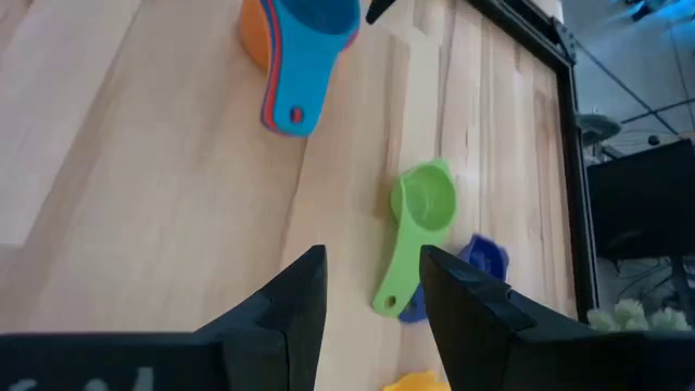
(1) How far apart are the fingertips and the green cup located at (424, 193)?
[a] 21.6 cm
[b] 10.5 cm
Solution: [a] 21.6 cm
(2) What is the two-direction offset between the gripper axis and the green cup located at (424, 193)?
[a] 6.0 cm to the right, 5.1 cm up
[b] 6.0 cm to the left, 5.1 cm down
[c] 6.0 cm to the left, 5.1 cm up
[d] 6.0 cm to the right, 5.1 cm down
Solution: [d] 6.0 cm to the right, 5.1 cm down
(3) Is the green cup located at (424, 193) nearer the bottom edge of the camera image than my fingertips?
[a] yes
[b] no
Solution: [b] no
